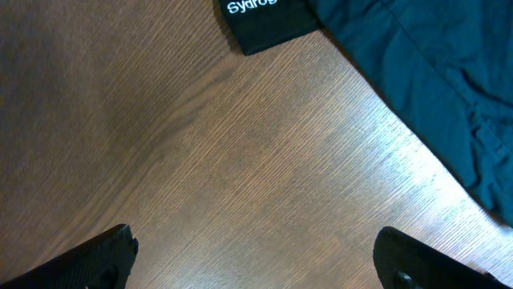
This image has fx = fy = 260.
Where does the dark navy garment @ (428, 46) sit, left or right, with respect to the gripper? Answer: Right, as far as I can tell.
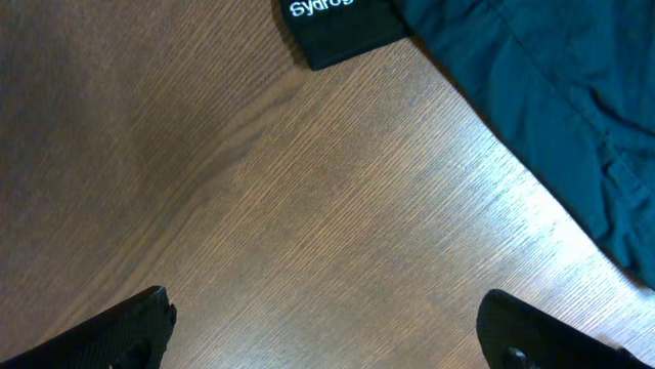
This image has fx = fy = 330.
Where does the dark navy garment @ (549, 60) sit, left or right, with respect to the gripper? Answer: Right, as far as I can tell.
